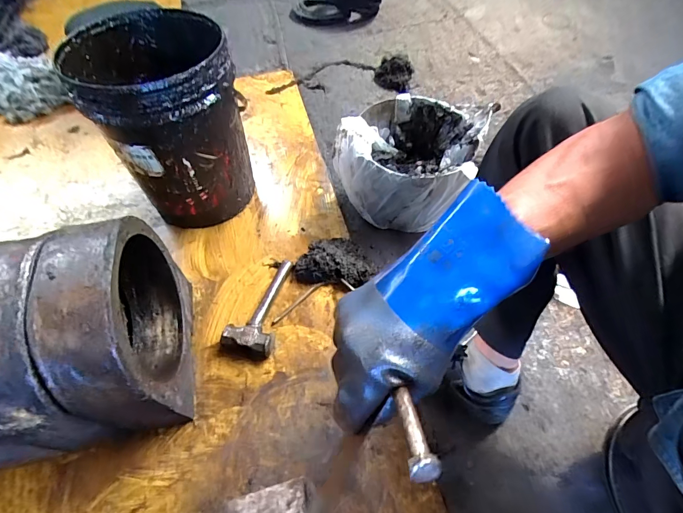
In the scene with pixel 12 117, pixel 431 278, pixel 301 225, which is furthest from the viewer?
pixel 12 117

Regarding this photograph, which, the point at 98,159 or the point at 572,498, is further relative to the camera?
the point at 98,159

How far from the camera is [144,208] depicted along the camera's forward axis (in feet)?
3.09

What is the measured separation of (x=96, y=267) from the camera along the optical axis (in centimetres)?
46.9

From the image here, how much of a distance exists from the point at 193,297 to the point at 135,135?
34.1cm

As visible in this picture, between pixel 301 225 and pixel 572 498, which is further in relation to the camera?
pixel 301 225

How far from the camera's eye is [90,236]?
1.654ft

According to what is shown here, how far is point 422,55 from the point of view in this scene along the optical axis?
1.35 m

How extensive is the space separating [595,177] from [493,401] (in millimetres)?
440

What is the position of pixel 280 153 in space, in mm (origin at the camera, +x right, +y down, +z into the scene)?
(-180, -304, 1066)

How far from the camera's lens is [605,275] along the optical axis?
0.45m

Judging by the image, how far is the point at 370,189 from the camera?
31.49 inches

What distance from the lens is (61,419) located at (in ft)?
1.56

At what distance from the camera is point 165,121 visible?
2.117ft

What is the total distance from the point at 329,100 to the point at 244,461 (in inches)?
42.62

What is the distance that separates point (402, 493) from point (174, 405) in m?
0.39

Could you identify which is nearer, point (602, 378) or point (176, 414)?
point (176, 414)

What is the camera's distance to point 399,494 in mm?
581

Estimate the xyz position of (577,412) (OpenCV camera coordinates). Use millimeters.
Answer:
(429, 283, 655)

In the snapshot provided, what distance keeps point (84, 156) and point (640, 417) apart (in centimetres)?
137.9

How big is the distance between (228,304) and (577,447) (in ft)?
2.32

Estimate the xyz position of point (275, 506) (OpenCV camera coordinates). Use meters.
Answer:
(-0.074, 0.281, 0.406)

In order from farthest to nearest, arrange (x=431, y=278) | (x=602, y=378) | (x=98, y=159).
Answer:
(x=98, y=159) > (x=602, y=378) > (x=431, y=278)
